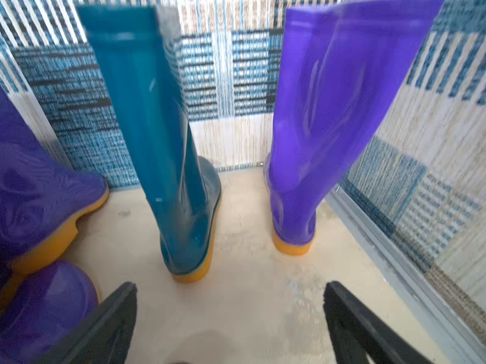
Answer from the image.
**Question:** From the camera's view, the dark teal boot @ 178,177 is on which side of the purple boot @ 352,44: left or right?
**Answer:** left

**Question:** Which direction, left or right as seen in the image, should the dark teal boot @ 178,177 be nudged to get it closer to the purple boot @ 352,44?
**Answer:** right

